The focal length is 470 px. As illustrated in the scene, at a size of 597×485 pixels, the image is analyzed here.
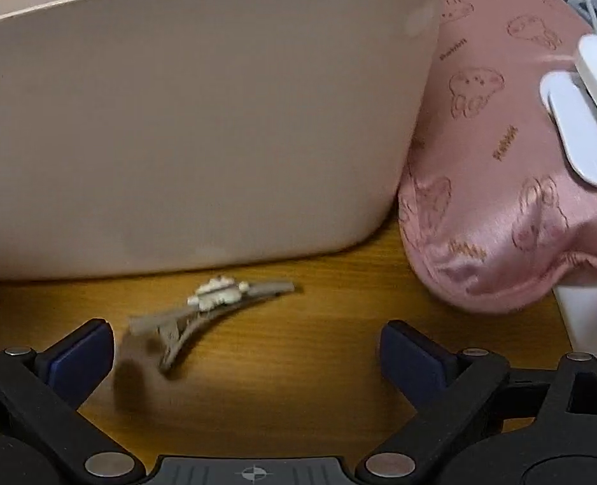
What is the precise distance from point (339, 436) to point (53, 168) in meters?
0.119

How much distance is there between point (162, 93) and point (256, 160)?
3.4cm

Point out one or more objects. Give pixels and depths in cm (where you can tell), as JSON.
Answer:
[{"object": "small white charm", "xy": [210, 311], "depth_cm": 16.3}, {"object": "pink hot-water bag", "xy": [510, 165]}]

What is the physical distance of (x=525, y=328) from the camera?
6.51 inches

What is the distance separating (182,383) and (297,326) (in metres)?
0.045

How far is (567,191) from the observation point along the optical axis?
0.137 meters

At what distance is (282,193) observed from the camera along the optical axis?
14.2 centimetres

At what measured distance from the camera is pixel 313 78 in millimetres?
108

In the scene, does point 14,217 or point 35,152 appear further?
point 14,217

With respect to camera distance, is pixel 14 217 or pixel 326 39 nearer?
pixel 326 39

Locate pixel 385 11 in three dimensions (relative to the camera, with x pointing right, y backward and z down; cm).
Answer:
(2.0, -9.6, -5.1)

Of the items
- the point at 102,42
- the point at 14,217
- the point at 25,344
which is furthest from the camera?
the point at 25,344

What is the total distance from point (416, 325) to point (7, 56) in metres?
0.153

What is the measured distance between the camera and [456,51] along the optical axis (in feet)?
0.571

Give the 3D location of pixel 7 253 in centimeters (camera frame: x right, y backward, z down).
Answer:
(-10.4, -14.8, 0.5)

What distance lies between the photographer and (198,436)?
14.3cm

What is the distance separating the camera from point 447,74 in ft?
0.559

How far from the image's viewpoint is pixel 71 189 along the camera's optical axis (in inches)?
4.96
